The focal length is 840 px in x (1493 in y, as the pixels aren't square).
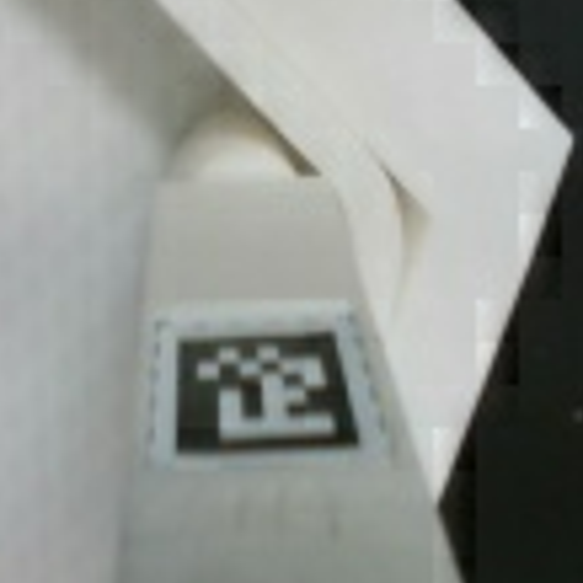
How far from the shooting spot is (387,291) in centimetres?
16.1

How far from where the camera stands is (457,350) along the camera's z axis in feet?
0.545

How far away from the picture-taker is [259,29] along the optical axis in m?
0.151

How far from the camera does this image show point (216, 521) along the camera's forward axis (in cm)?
8.4

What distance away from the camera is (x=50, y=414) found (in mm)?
182

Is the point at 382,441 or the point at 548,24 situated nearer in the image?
the point at 382,441

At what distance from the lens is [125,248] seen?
18.0cm

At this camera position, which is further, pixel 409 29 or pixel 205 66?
pixel 205 66

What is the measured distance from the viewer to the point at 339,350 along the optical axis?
0.105 m

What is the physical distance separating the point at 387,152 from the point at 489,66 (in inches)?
0.80

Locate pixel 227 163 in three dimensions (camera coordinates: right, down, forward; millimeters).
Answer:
(-12, -14, 161)

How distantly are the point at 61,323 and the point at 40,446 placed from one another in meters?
0.017

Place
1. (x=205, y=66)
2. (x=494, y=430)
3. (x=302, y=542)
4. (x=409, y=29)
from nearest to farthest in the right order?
(x=302, y=542), (x=409, y=29), (x=205, y=66), (x=494, y=430)

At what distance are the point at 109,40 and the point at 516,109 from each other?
0.080 meters

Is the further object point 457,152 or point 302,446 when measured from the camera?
point 457,152

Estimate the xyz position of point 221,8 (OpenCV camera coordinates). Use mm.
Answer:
(-12, -28, 150)

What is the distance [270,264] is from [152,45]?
0.219 ft

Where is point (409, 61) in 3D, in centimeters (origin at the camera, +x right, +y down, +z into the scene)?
(2.1, -2.3, 15.7)

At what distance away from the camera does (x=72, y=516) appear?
187 mm

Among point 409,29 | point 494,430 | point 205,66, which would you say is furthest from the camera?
point 494,430

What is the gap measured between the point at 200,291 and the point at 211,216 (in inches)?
0.68

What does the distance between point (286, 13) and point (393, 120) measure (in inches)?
0.90

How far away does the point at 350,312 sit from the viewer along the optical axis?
11.1 centimetres
